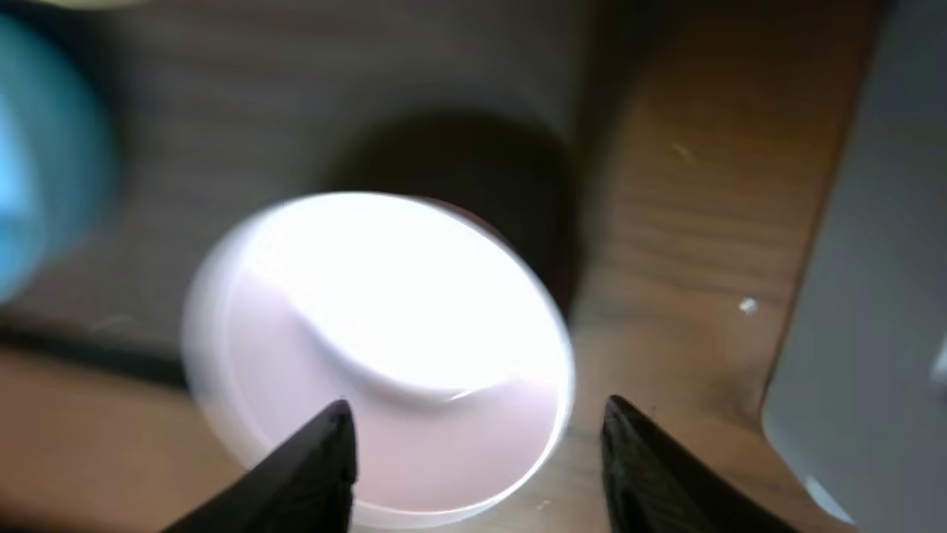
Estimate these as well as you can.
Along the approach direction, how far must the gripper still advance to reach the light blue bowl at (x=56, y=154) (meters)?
Approximately 0.102 meters.
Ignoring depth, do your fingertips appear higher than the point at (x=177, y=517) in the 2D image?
Yes.
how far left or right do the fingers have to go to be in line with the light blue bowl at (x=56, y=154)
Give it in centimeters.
Something like 15.1 centimeters to the left.
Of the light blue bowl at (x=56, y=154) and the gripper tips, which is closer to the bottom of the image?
The gripper tips are closer to the bottom edge than the light blue bowl at (x=56, y=154).
